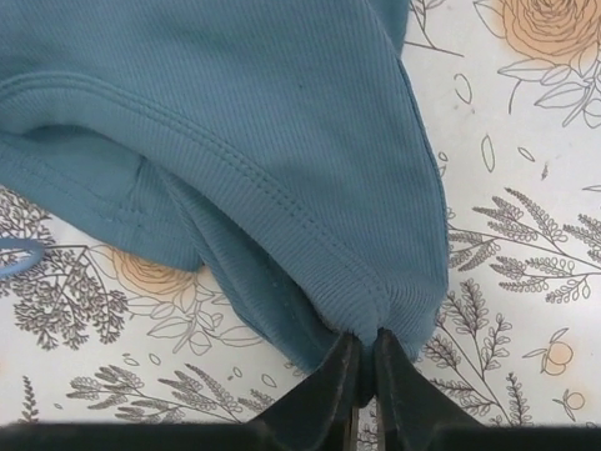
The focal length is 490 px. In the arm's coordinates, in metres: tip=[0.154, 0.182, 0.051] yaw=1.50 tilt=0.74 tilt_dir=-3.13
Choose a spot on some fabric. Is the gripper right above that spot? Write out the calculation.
Fabric: pixel (224, 123)
Going straight down, the gripper lands at: (368, 342)
Gap right in the image ≈ -0.043 m
Gap up in the image ≈ 0.065 m
Image right, in the arm's axes = (cos(yaw), sin(yaw)) = (cos(1.50), sin(1.50)) = (0.071, 0.997)
Image up, in the arm's axes = (-sin(yaw), cos(yaw)) = (-0.997, 0.071)
Move = gap right × image right + gap up × image up = -0.043 × (0.071, 0.997) + 0.065 × (-0.997, 0.071) = (-0.068, -0.038) m
Goal = tip + move = (0.154, 0.182) + (-0.068, -0.038) = (0.086, 0.144) m
Distance to move = √((-0.068)² + (-0.038)²) = 0.078 m
Lined up (within 0.02 m)? 0.078 ≥ 0.02, so no
